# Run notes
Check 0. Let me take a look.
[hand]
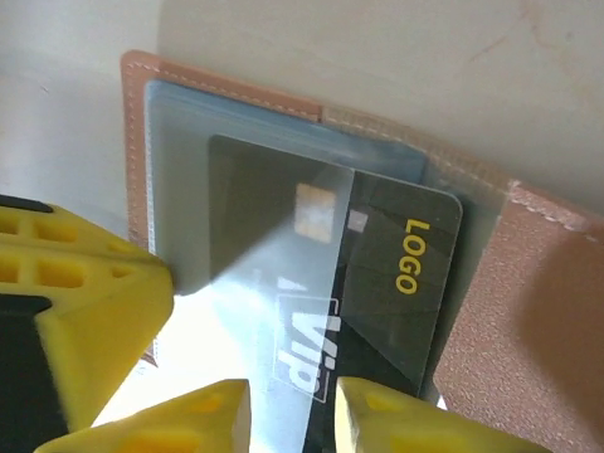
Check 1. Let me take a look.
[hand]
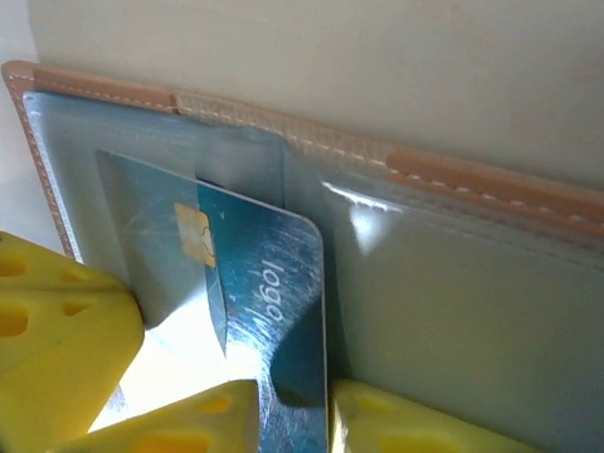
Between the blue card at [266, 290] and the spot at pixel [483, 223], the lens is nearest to the spot at pixel [483, 223].
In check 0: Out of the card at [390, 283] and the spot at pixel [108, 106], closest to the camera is the card at [390, 283].
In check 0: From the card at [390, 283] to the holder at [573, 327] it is 0.032 metres.
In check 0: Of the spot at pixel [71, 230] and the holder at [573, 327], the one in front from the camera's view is the holder at [573, 327].
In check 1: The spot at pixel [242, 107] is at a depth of 0.079 metres.
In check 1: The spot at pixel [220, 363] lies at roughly 0.103 metres from the camera.
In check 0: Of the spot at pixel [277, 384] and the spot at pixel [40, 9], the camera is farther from the spot at pixel [40, 9].
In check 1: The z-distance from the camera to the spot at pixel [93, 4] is 0.092 metres.
